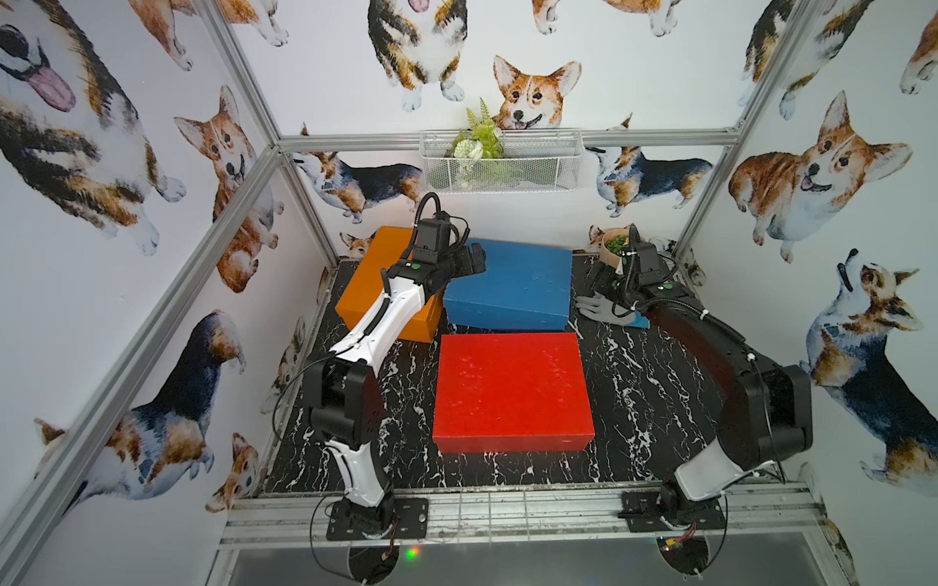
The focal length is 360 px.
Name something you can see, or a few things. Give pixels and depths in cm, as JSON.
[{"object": "green artificial fern plant", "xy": [481, 140], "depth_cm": 84.0}]
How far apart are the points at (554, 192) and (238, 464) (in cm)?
95.8
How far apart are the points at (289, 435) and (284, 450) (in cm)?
3.3
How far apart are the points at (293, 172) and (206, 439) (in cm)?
67.1
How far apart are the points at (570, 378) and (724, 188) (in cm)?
71.6
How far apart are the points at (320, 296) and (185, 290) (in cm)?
58.2
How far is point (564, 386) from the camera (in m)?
0.819
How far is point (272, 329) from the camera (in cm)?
77.8
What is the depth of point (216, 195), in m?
0.739
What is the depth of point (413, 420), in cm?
88.8
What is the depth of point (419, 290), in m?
0.609
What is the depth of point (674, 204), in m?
1.139
